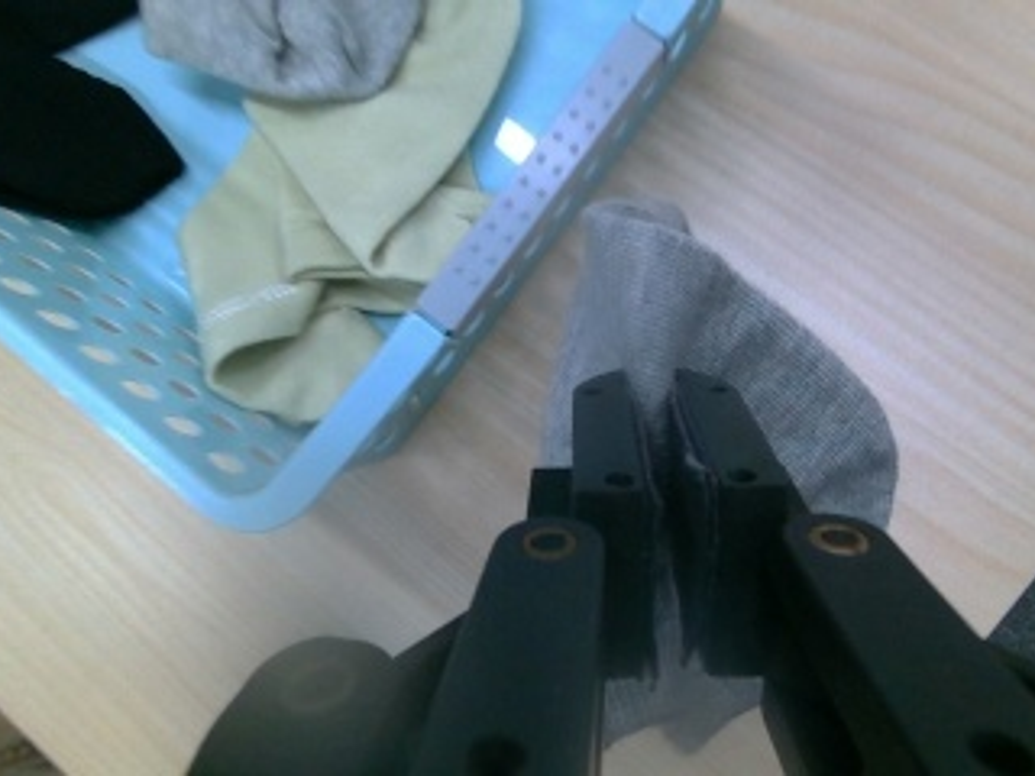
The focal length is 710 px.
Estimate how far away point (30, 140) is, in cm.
23.0
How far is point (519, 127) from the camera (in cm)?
23.7
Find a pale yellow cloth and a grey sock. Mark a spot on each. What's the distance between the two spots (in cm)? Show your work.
Pale yellow cloth: pixel (334, 218), depth ~ 22.1 cm
Grey sock: pixel (299, 50), depth ~ 22.7 cm
Gap across the image ~ 5.8 cm
Depth gap = 22.7 - 22.1 = 0.6 cm
Total distance = sqrt(gap across the image**2 + depth gap**2) = sqrt(5.8**2 + 0.6**2) = 5.8 cm
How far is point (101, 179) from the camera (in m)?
0.238
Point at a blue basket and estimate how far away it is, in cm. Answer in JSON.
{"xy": [76, 292], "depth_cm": 20.0}
